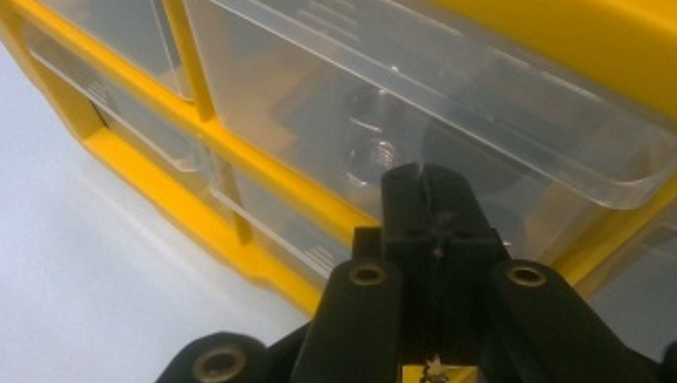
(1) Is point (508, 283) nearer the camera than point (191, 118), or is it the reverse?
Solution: Point (508, 283)
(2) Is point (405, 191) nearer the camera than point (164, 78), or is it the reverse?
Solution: Point (405, 191)
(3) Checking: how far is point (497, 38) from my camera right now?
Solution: ~0.070 meters
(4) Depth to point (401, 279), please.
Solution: ~0.073 meters
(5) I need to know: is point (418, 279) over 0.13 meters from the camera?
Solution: No
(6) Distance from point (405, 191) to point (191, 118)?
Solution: ~0.095 meters
